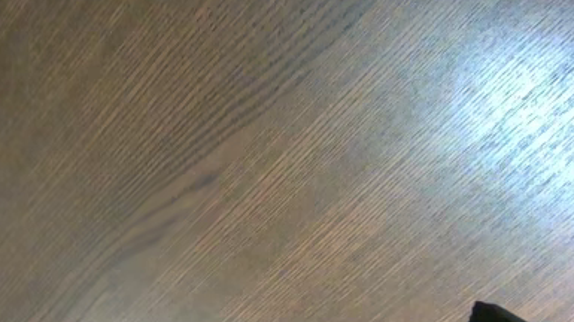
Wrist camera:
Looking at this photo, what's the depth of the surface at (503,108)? Approximately 10.9 in.
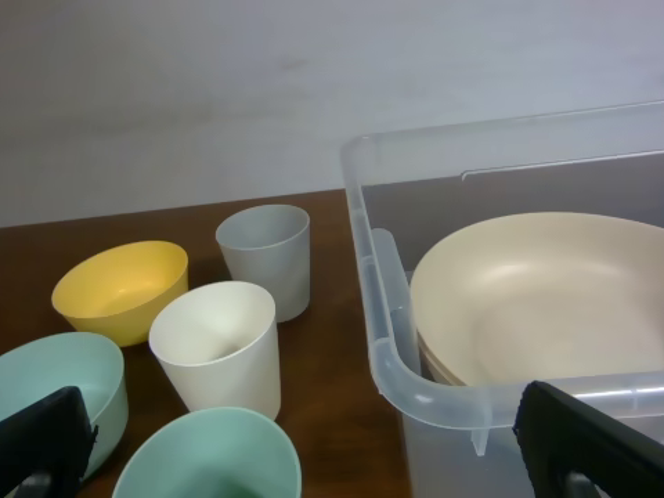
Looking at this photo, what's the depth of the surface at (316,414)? Approximately 11.8 in.
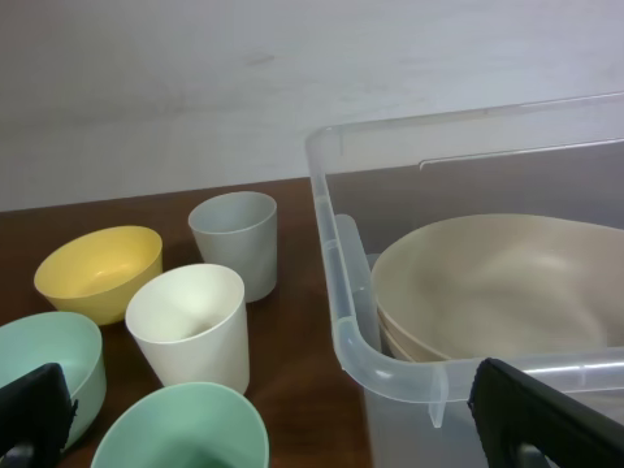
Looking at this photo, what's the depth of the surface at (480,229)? Approximately 14.2 in.
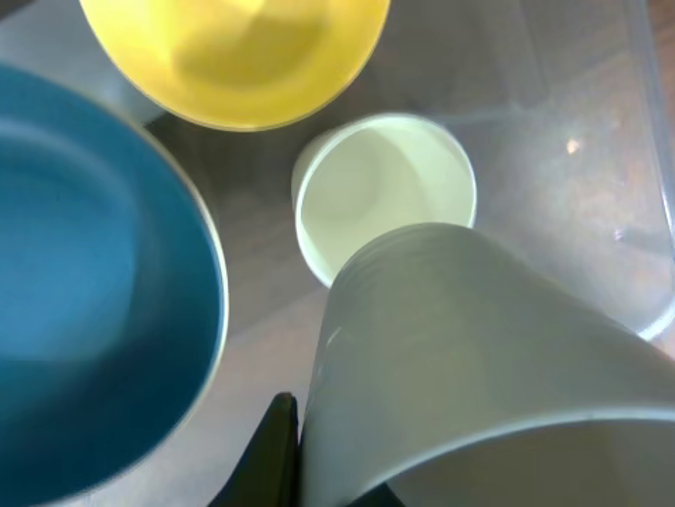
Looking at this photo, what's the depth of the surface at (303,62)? Approximately 8.4 in.
